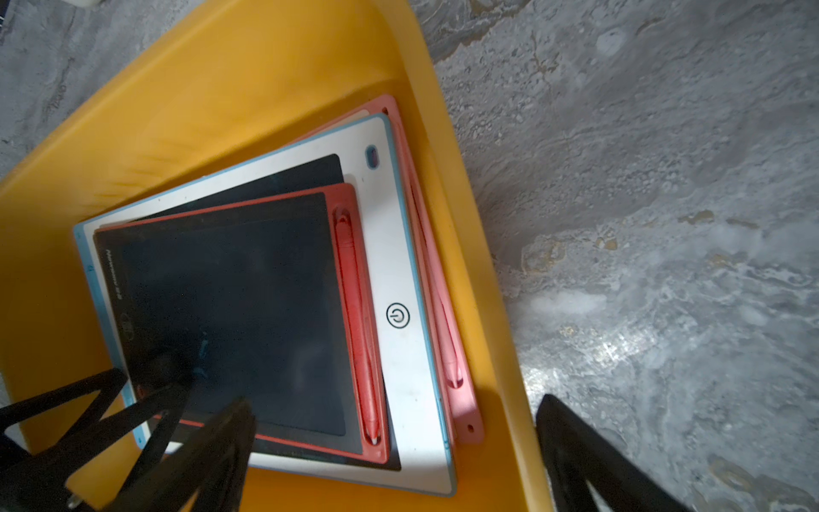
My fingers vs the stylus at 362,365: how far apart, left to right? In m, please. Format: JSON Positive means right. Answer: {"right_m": -0.018}
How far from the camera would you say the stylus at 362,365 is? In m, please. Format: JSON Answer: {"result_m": 0.139}
